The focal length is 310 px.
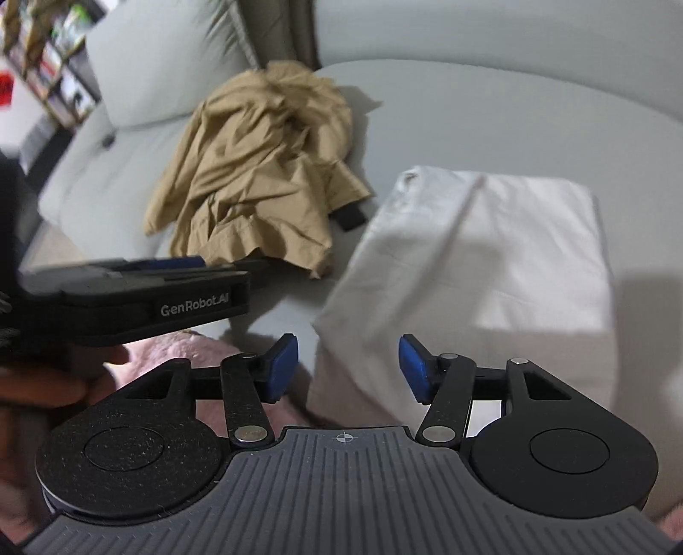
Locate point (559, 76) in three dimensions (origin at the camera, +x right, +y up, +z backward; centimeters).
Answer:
(36.9, 34.1, -38.7)

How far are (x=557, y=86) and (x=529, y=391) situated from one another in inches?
20.69

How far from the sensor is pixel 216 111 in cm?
34.2

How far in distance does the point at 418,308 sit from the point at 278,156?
0.725ft

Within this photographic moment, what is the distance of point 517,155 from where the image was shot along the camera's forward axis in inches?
12.59

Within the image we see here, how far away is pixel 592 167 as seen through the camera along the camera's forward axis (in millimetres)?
279

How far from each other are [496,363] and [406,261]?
11.0 centimetres

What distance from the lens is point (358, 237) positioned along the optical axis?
310 mm

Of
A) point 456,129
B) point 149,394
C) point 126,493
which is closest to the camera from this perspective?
point 126,493

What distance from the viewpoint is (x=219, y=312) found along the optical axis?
12.4cm

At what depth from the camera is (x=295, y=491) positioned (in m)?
0.04

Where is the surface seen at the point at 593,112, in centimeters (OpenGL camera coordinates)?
(36.0, 23.2, -31.9)

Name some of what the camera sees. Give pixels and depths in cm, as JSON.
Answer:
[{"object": "folded white cloth", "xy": [482, 252], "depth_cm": 25.3}]

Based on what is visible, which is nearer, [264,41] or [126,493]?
[126,493]

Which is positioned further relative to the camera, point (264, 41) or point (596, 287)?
point (264, 41)

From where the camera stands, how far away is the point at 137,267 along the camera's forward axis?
13.3 cm

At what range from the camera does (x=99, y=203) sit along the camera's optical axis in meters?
0.62

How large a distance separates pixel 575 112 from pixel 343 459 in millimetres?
502
